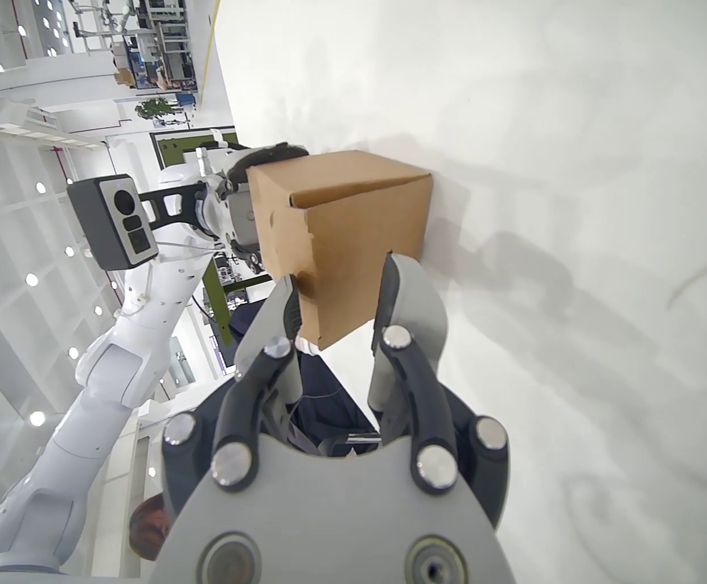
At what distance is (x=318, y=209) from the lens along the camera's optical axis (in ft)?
0.357

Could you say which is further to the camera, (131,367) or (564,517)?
(131,367)

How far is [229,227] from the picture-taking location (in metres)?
0.227

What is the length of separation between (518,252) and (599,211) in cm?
3.4

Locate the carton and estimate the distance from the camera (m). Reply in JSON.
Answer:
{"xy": [344, 239], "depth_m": 0.123}

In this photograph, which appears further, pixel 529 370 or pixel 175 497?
pixel 529 370

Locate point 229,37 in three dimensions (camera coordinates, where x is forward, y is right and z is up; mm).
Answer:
(351, -188, 383)

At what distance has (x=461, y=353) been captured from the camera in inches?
6.70

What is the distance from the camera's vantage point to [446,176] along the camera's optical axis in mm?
132

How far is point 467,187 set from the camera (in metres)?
0.123

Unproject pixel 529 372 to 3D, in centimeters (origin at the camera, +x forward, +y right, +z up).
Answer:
(13.0, 8.5, -3.9)

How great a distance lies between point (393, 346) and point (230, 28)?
50.5cm

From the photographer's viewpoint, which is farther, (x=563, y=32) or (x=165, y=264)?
(x=165, y=264)

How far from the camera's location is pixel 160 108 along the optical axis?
400.0 centimetres

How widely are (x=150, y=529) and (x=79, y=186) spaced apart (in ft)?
3.223

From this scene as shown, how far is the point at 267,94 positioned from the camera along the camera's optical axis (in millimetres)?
297

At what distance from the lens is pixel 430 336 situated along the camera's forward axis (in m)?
0.092
